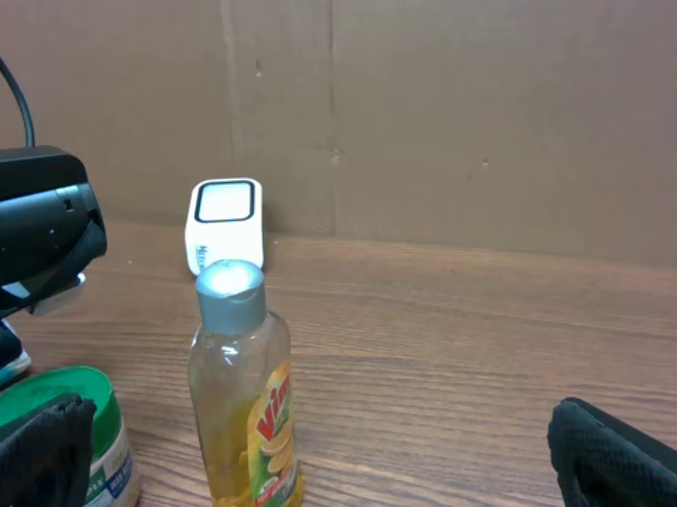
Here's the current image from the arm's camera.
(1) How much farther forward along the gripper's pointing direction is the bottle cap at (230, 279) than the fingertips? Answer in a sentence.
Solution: Counting only the direction the gripper points, the bottle cap at (230, 279) is ahead of the jaw tips by 11.0cm.
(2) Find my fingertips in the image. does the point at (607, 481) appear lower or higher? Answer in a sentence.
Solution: The point at (607, 481) is lower in the image.
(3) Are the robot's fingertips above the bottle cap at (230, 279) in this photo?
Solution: No.
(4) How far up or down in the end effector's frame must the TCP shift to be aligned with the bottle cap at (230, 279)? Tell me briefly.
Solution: Go 2.6cm down.
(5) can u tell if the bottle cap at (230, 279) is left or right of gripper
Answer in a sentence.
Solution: For alignment with the bottle cap at (230, 279), the direction of travel is left.
